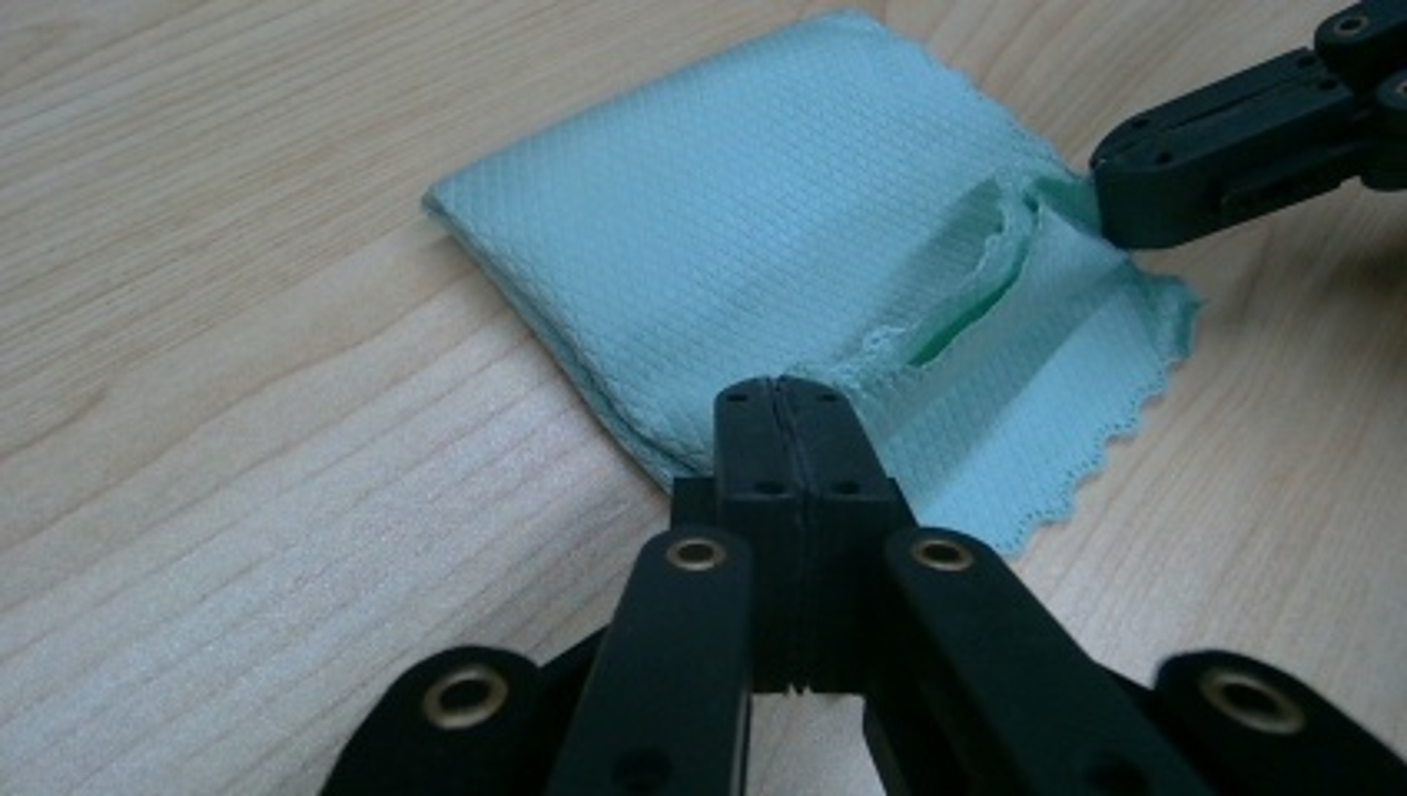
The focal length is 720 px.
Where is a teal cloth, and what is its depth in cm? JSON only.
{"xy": [804, 217], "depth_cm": 15.2}
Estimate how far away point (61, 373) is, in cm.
12.4
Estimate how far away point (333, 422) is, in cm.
12.7
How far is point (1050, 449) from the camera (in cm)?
13.6
